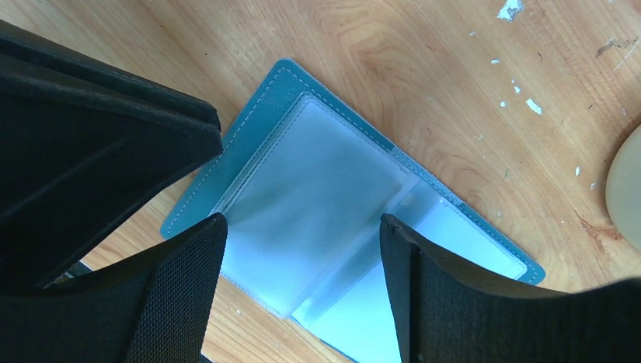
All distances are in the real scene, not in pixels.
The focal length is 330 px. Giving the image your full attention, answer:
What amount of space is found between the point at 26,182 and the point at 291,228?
95 millimetres

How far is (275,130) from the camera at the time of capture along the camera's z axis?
5.57 inches

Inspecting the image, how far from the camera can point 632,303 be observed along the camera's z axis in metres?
0.035

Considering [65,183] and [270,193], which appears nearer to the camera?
[65,183]

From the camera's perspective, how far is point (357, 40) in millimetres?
133

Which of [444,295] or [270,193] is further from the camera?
[270,193]

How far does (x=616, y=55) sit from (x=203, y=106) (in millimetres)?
164

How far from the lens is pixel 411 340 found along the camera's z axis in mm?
101

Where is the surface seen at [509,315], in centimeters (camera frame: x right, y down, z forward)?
(2.9, 2.0, 5.1)

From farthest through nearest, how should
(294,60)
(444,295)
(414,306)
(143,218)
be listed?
(143,218), (294,60), (414,306), (444,295)

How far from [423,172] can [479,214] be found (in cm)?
3.6

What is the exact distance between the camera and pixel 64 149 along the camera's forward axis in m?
0.084

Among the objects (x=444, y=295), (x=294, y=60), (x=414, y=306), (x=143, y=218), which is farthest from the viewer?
(x=143, y=218)

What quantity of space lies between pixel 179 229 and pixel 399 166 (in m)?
0.109

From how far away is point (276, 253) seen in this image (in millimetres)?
156

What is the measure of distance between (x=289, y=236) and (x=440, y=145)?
0.079m

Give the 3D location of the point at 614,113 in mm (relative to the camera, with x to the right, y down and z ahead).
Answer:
(125, -29, 142)

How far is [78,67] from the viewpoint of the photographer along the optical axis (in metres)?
0.087

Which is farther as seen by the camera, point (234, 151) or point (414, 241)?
point (234, 151)

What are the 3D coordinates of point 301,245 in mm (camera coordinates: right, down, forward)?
(-9, 29, 155)

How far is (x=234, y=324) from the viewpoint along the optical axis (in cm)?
18.3

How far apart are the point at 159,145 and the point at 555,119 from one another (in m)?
0.157

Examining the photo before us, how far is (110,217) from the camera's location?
10.2cm
